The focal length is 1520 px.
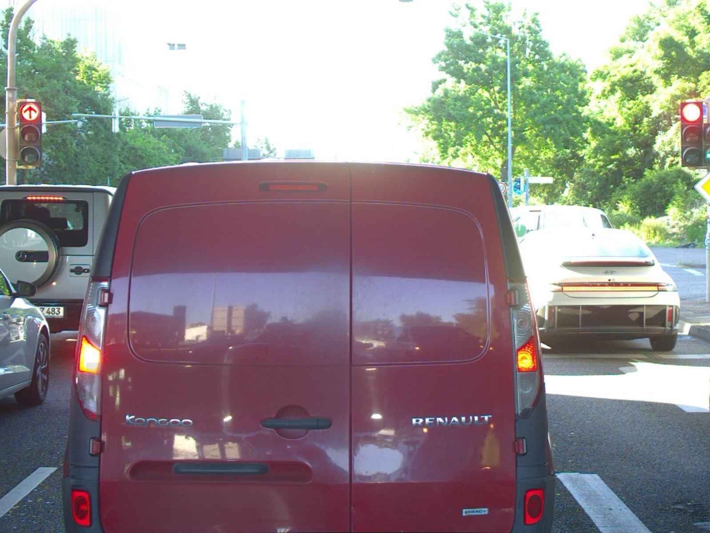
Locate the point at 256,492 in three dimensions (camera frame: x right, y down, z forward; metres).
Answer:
(-0.33, 0.75, 5.08)

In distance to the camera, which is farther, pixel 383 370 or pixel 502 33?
pixel 502 33

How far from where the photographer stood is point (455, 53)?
75.9 meters

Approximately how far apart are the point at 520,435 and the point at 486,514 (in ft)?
0.95

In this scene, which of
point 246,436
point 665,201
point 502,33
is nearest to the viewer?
point 246,436

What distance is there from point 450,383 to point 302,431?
20.4 inches

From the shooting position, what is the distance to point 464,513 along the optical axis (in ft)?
16.8

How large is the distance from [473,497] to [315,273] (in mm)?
921

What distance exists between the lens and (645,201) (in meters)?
78.6

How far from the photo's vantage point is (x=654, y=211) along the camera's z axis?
3094 inches

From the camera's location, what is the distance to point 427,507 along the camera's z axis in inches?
199

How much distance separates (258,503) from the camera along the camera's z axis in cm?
509

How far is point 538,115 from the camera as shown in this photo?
71.9 m

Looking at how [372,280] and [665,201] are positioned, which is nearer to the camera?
[372,280]

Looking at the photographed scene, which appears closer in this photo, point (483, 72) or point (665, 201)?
point (483, 72)

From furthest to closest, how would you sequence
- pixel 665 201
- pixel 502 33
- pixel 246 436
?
pixel 665 201, pixel 502 33, pixel 246 436

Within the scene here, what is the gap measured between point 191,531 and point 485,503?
39.1 inches

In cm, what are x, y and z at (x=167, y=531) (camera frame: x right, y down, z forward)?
(-62, 87, 506)

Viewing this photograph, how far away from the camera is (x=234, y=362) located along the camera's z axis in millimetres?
5062

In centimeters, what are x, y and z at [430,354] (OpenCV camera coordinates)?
(25, 29, 512)

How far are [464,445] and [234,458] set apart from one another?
772mm

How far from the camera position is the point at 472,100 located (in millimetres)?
72980

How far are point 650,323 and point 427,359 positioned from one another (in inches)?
492
